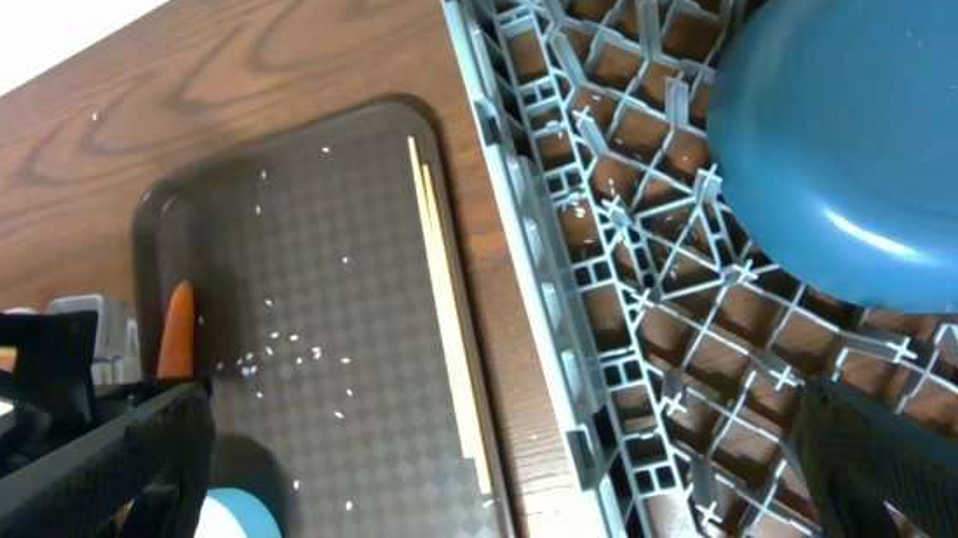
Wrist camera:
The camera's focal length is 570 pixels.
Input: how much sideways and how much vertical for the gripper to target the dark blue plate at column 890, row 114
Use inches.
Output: 6.9 inches right; 0.3 inches up
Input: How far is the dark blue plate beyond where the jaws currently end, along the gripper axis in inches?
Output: 7.3 inches
